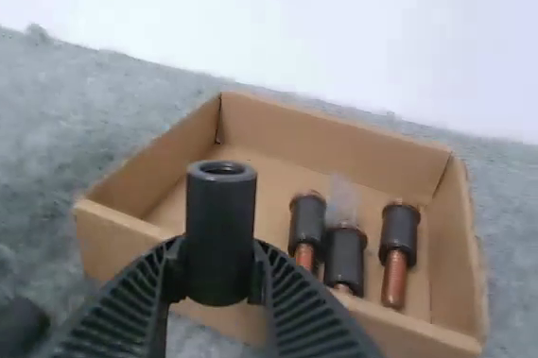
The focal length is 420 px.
1. how wide would u say the black sleeve seen at (218,217) is
18 millimetres
2. how long the black sleeve seen at (218,217) in real life
38 millimetres
